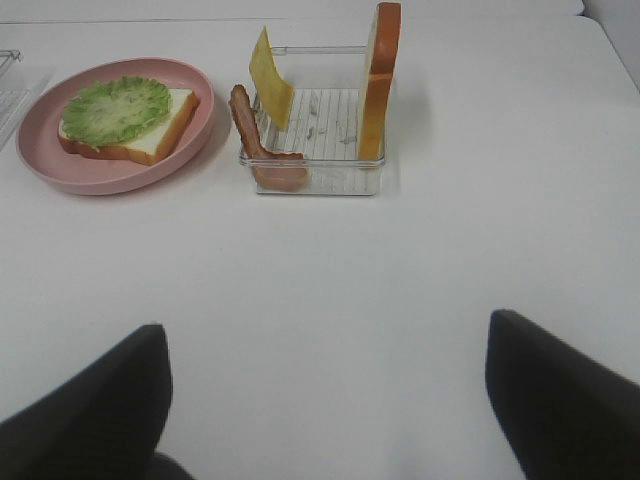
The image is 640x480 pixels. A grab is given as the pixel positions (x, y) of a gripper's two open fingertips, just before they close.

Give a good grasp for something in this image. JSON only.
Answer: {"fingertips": [[217, 122], [280, 124]]}

